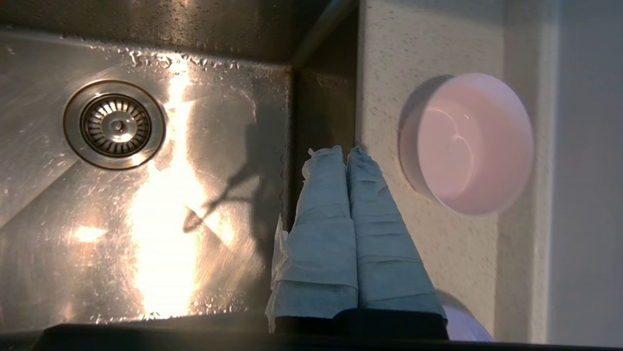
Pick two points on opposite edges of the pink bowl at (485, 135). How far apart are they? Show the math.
Physical span ≈ 12.5 cm
Edge pixels: (425, 192), (521, 101)
Span in the image = √((521 − 425)² + (192 − 101)²) = 132 px
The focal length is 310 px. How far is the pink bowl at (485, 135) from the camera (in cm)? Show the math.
Distance = focal length × physical span ÷ span in the image = 310 × 12.5 ÷ 132 = 29.4 cm
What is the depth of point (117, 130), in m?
0.388
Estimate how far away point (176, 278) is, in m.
0.402
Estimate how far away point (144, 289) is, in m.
0.392
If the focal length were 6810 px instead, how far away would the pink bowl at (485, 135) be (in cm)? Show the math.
Distance = focal length × physical span ÷ span in the image = 6810 × 12.5 ÷ 132 = 644.9 cm
